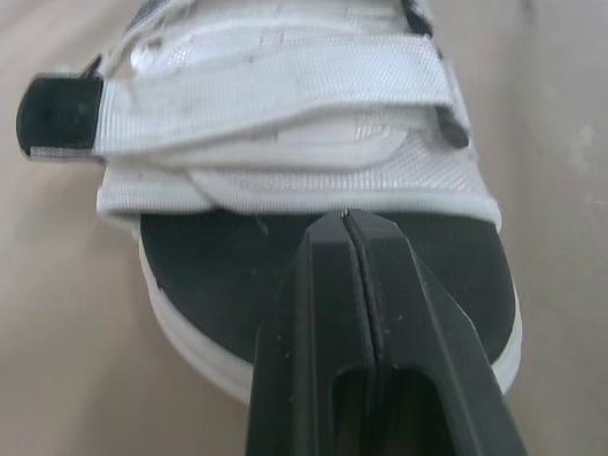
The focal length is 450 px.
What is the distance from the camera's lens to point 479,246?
116 mm

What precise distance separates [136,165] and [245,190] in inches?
1.16

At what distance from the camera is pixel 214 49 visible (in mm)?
131

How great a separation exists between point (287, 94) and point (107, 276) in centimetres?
8.8

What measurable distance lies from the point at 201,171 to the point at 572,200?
0.130 metres

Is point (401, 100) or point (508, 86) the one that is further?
point (508, 86)

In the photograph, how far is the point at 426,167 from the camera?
0.122 metres

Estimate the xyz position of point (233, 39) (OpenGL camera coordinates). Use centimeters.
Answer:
(-2.1, 5.6, -13.3)

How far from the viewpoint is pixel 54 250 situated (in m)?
0.162

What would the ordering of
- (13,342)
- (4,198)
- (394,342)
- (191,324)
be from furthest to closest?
1. (4,198)
2. (13,342)
3. (191,324)
4. (394,342)

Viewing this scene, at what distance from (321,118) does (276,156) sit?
1.5cm

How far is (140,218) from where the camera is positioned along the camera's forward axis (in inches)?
4.67

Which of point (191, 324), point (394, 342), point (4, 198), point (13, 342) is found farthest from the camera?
point (4, 198)

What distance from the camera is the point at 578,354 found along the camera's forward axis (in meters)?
0.121

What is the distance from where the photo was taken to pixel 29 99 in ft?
0.378

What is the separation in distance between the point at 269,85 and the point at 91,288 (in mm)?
90

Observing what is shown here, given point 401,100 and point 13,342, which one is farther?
point 13,342

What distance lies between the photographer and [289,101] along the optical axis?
4.42 inches

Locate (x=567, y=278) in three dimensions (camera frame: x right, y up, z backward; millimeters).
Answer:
(81, -16, -137)

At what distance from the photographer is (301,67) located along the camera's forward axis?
118 mm

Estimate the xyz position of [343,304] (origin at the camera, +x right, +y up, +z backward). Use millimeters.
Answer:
(5, -11, -63)

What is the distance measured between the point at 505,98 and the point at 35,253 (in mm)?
205

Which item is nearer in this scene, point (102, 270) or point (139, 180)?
point (139, 180)
